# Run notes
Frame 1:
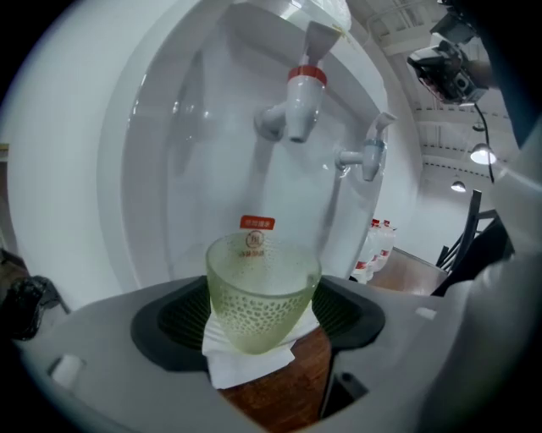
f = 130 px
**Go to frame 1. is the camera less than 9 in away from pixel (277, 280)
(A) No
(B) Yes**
(B) Yes

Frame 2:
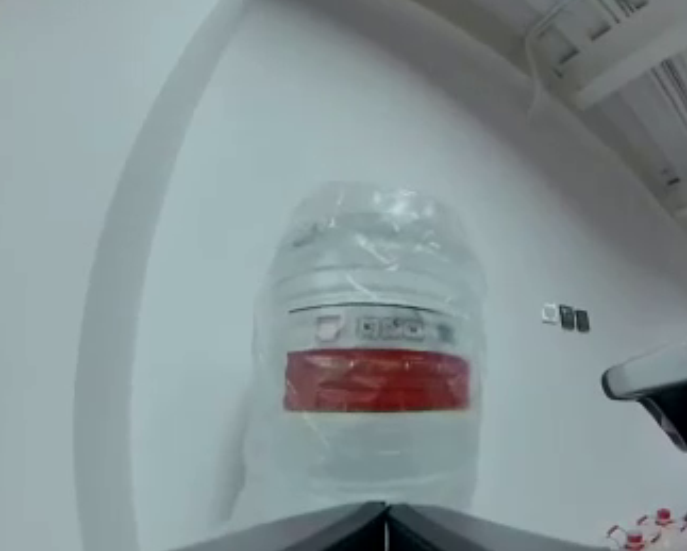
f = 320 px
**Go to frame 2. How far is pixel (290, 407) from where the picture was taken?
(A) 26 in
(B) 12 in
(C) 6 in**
(B) 12 in

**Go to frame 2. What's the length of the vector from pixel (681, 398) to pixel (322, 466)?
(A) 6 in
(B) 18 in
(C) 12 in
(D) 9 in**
(C) 12 in

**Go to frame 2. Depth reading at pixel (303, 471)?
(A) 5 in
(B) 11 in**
(B) 11 in

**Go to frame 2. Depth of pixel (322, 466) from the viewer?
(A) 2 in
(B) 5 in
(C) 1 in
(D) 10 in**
(D) 10 in

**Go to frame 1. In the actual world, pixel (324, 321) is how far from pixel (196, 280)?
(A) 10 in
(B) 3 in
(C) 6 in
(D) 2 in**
(B) 3 in

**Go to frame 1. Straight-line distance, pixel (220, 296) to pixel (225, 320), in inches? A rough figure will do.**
1 in.

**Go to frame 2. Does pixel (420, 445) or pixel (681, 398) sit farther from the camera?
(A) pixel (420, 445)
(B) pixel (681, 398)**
(A) pixel (420, 445)

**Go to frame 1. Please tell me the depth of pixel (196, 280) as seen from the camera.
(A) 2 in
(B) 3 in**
(B) 3 in

